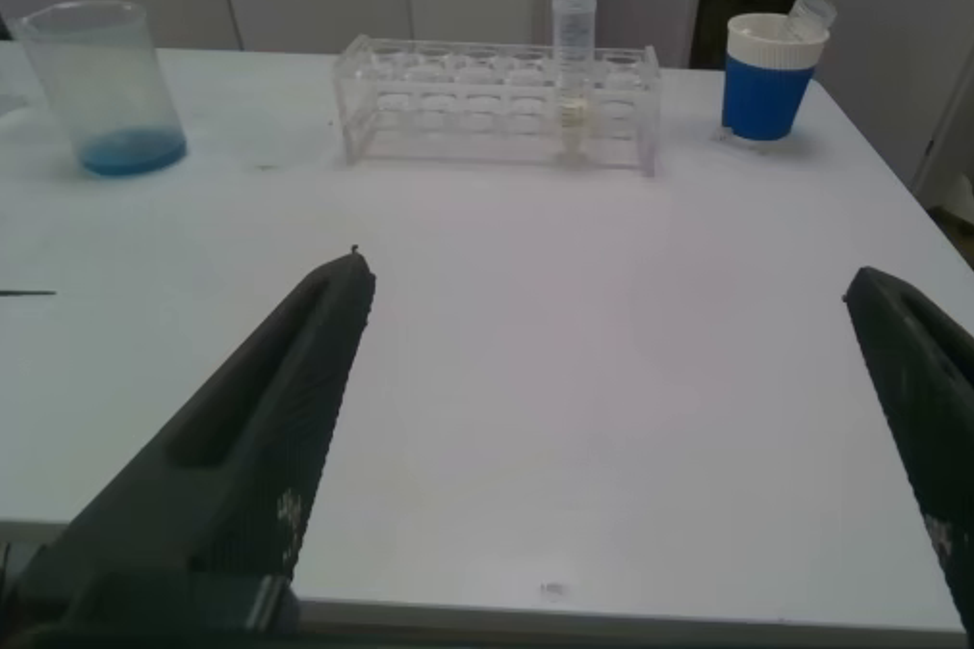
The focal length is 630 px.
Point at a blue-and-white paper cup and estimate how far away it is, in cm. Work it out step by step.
Position in the image: (768, 60)
Endpoints: (738, 136), (783, 15)
Span in pixels = √((783 − 738)² + (136 − 15)²) = 129 px
Real span ≈ 10.1 cm
Distance = focal length × real span / span in pixels = 630 × 10.1 / 129 = 49.3 cm
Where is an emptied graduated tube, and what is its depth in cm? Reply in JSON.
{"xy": [572, 2], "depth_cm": 42.7}
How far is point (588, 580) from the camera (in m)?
0.23
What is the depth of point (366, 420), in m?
0.29
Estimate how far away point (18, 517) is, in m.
0.25
